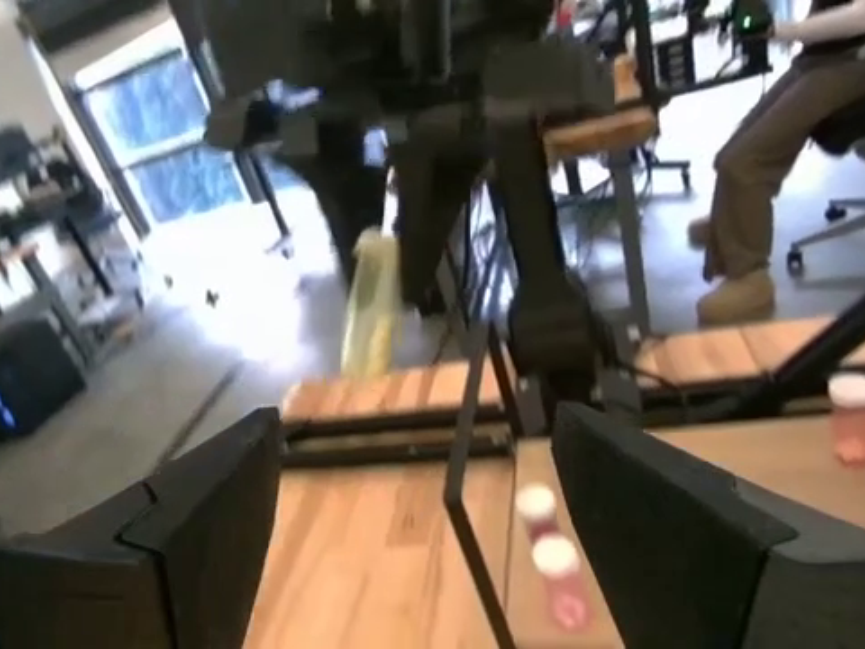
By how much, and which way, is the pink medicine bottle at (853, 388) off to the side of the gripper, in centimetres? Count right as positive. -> 32
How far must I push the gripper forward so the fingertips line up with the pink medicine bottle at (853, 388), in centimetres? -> 25
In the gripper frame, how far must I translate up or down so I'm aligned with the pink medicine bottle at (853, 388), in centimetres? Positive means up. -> -11
